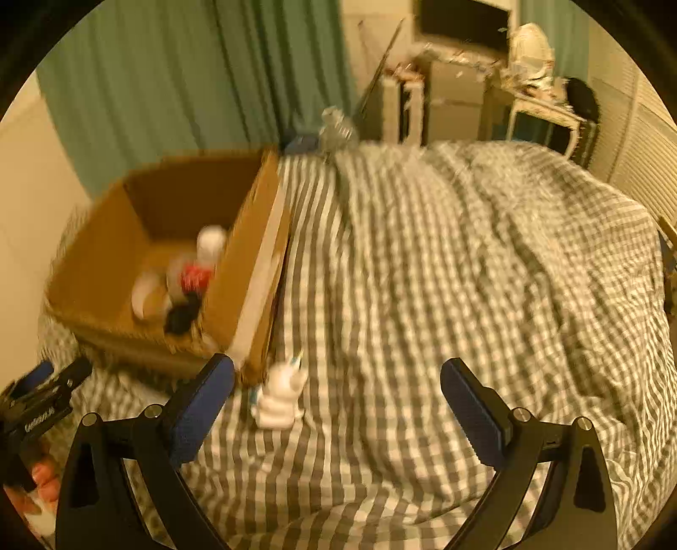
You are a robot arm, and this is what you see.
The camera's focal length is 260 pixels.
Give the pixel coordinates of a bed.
[465, 274]

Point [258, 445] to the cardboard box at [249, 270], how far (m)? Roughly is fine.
0.17

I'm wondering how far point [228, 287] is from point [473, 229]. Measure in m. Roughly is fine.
0.33

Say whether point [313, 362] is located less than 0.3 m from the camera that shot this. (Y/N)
Y

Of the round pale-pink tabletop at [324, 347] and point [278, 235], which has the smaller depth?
Not in this picture

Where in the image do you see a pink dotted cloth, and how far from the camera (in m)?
Pink dotted cloth not visible

